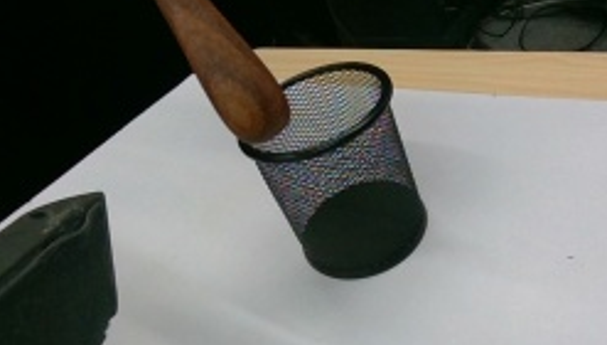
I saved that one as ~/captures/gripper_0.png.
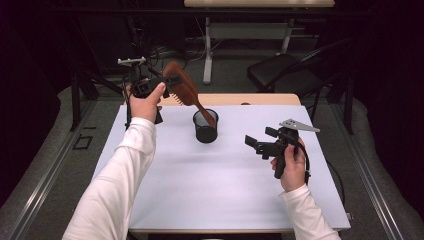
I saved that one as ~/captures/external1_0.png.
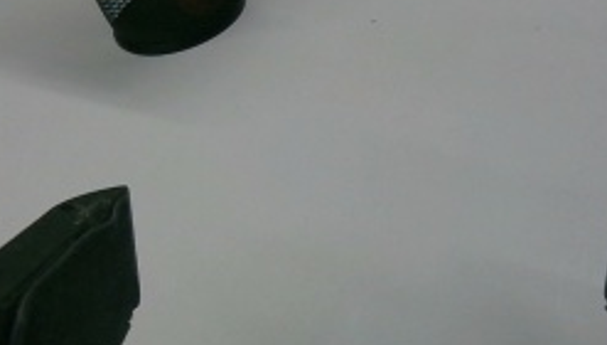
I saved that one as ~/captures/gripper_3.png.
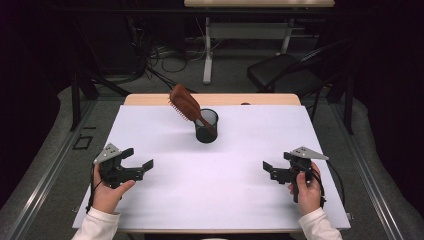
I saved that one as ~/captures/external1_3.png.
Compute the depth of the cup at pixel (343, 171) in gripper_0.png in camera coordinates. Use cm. Maybe 27.2 centimeters.
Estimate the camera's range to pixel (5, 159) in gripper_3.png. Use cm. Maybe 27.2 centimeters.
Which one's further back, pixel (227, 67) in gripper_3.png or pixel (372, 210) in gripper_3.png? Pixel (227, 67) in gripper_3.png, I'd say.
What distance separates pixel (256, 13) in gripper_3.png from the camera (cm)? About 31.8 centimeters.
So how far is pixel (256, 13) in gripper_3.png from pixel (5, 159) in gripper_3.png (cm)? 15.6 centimeters
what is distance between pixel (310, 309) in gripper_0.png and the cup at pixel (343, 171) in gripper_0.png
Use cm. About 9.2 centimeters, straight-line.
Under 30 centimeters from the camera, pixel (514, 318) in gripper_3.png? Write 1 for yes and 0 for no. 1
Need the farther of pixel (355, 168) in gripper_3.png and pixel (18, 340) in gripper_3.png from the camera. Pixel (355, 168) in gripper_3.png is further away.
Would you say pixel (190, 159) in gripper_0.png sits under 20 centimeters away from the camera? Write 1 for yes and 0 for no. 0
